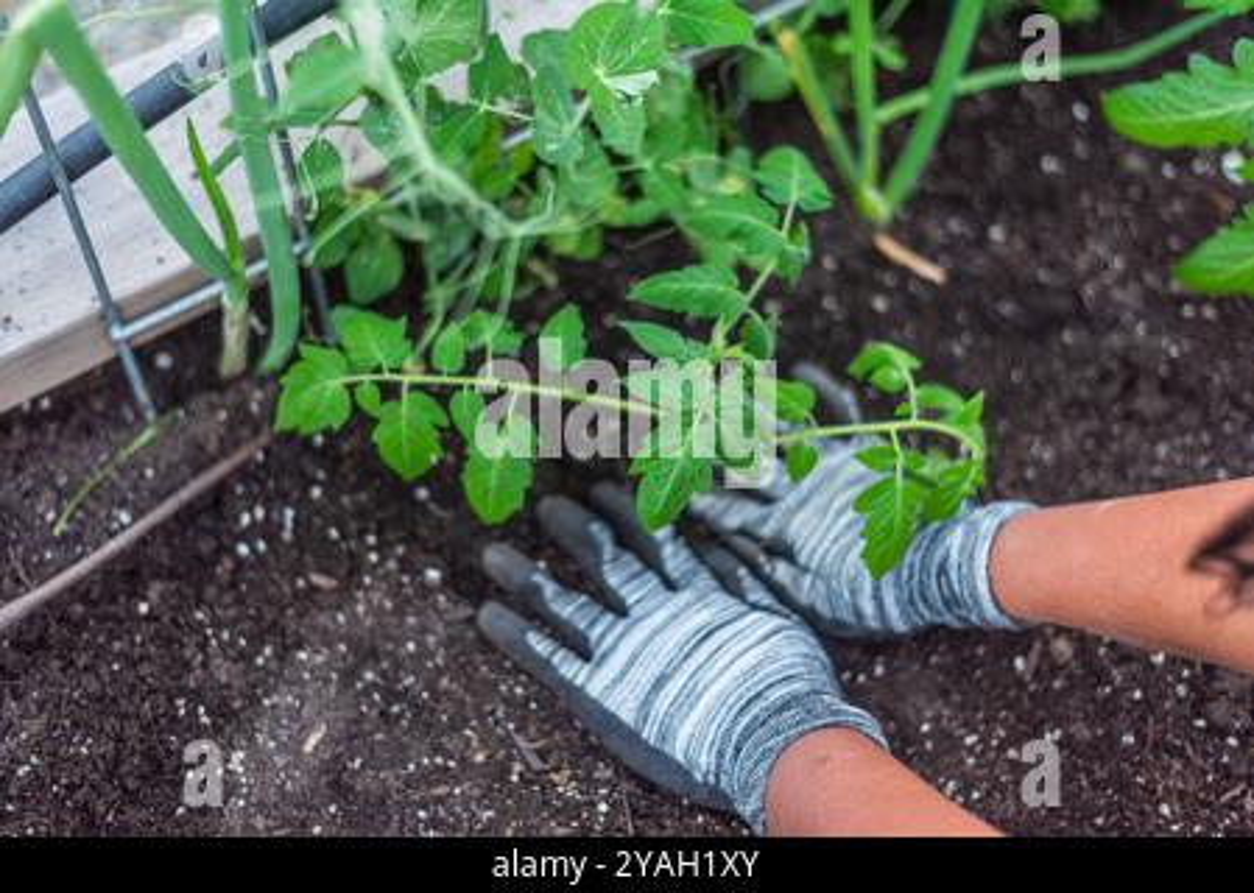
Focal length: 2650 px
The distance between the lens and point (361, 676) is 52.6 in.
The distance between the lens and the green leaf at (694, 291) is 47.6 in.
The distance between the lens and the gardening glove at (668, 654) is 51.1 in.
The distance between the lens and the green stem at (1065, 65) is 57.5 in.
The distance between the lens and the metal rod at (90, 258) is 49.2 in.
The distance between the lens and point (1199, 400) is 56.4 in.
